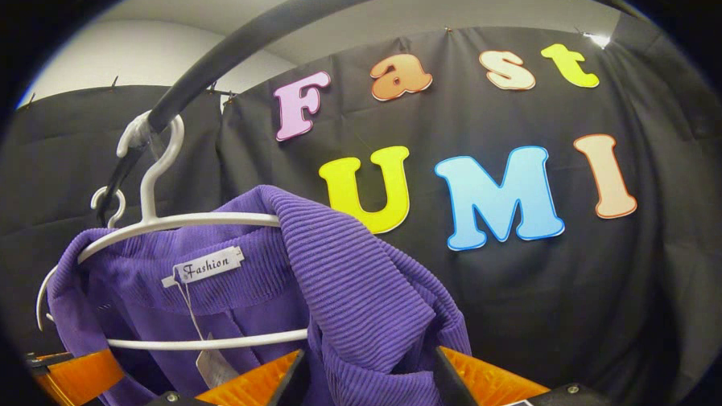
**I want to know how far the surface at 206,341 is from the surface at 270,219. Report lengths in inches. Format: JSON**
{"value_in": 4.3}

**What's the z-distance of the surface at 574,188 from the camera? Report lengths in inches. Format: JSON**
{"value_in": 25.0}

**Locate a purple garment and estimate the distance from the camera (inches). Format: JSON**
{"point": [367, 301], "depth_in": 4.7}

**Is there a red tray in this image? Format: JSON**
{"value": false}

